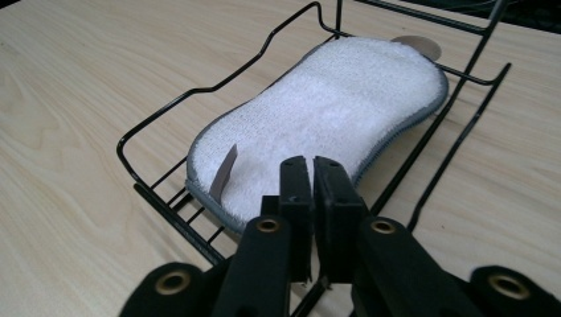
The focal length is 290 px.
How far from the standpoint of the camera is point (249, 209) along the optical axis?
0.417ft

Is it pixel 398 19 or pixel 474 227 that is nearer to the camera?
pixel 474 227

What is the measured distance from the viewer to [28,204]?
210 mm

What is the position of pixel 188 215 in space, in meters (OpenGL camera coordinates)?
(-0.061, -0.038, -0.190)

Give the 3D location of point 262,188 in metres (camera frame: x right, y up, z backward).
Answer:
(-0.008, -0.014, -0.135)

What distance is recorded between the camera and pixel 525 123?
205mm

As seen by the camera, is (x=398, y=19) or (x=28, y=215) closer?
(x=28, y=215)

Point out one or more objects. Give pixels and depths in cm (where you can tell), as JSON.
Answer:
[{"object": "small grey tag", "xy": [222, 175], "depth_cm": 14.1}, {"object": "round grey disc", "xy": [416, 45]}]

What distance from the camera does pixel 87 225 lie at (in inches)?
7.64

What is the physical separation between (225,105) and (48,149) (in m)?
0.154

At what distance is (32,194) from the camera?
0.215m

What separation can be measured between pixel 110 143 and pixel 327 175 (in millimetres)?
217

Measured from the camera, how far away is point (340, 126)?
15.2cm

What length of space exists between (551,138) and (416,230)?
0.123 metres

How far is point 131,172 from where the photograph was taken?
0.562 ft

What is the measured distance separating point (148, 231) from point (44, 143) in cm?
14.6

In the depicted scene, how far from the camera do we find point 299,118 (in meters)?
0.158

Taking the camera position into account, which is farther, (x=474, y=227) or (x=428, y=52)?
(x=428, y=52)
